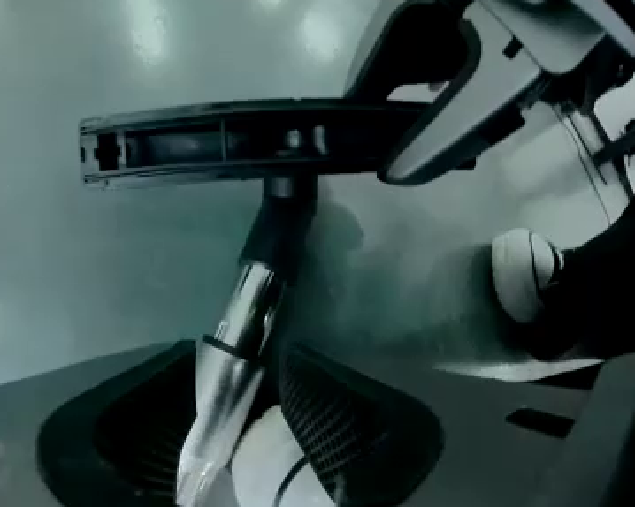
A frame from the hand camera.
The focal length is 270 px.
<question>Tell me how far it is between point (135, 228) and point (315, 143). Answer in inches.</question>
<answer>5.0 inches</answer>
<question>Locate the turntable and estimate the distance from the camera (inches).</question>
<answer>Not in frame</answer>
